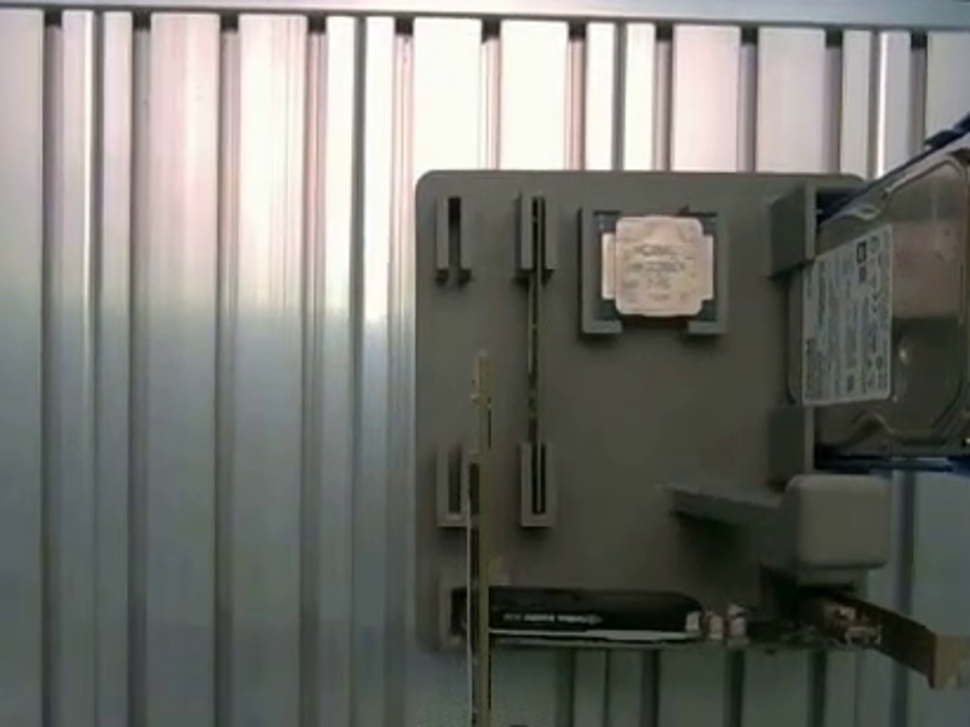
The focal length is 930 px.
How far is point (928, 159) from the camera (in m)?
0.309
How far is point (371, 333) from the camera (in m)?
0.427
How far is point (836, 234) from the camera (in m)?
0.369
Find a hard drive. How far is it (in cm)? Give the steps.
Pixel: (919, 317)
Edge pixels: (918, 459), (923, 155)
Apparent size = √((923 - 918)² + (459 - 155)²) = 304 px
Actual size ≈ 10.3 cm
Distance from the camera = focal length · actual size / apparent size = 930 · 10.3 / 304 = 31.5 cm
